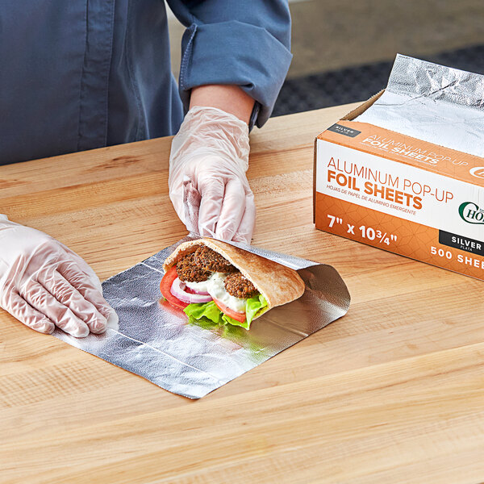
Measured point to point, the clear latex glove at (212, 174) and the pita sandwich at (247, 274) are 155 mm apart.
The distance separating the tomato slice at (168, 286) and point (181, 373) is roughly 130 mm.
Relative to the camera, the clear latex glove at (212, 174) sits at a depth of 1136 mm.
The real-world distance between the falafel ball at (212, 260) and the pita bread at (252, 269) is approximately 48 mm.
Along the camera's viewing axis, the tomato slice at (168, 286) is 1069 mm out.
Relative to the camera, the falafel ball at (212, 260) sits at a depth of 1062 mm.
